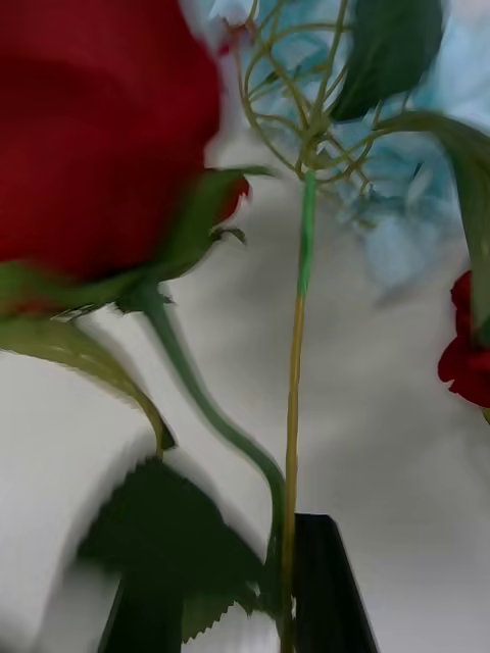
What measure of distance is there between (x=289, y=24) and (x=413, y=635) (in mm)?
348

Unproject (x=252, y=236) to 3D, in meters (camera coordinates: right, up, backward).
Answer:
(0.005, 0.048, -0.211)

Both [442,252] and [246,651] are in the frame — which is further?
[246,651]

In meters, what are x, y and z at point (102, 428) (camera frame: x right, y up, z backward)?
(-0.081, -0.059, -0.231)

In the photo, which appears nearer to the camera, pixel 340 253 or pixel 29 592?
pixel 340 253

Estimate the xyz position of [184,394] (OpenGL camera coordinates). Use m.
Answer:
(-0.033, -0.038, -0.225)

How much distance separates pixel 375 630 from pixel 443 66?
0.32 meters

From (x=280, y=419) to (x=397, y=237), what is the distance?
0.383 feet

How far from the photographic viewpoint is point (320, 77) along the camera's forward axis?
19.2 centimetres

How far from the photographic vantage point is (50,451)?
0.23 metres

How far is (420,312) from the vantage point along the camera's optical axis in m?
0.21

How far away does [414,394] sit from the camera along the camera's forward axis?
219 mm

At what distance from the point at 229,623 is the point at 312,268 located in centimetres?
22.4

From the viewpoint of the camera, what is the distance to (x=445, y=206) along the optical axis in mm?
180

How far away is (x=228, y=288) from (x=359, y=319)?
73 mm

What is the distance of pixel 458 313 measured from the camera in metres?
0.21

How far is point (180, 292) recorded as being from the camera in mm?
217

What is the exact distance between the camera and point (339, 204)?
20.5cm

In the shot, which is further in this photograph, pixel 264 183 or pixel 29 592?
pixel 29 592

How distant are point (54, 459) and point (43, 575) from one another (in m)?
0.08

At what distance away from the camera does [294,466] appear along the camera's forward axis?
0.23m
